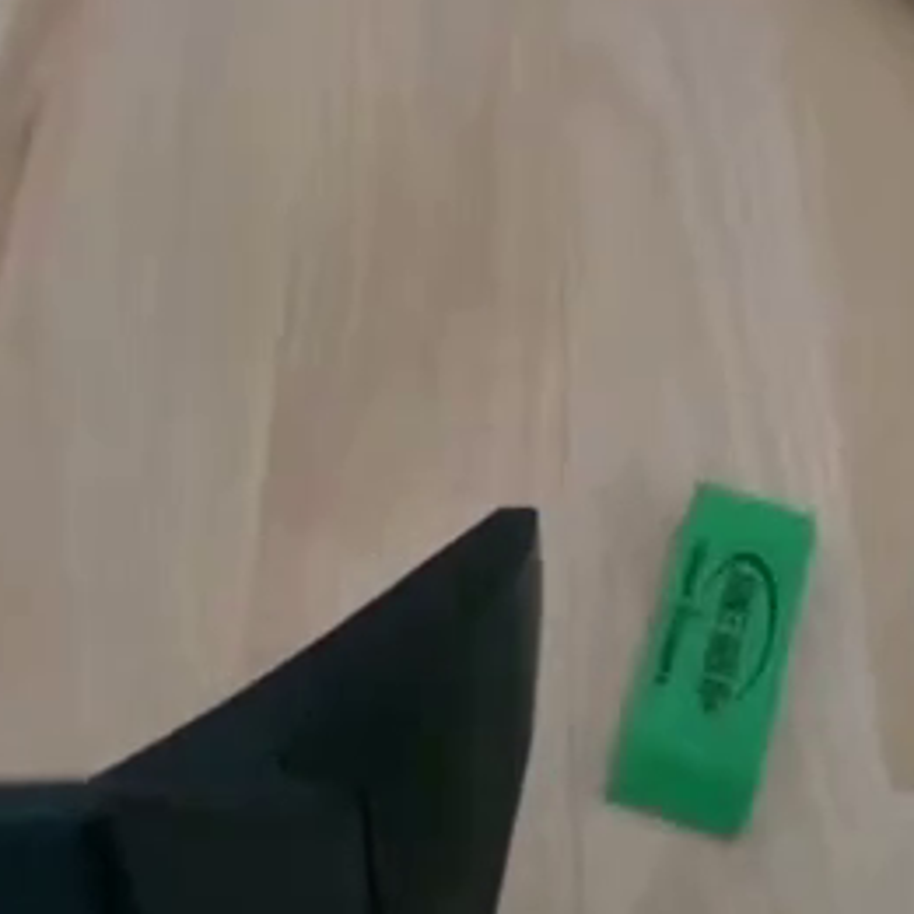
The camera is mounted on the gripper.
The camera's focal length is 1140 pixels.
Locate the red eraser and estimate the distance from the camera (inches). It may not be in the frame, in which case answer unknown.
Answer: unknown
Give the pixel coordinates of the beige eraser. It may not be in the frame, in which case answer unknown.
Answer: unknown
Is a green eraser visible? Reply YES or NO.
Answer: YES.
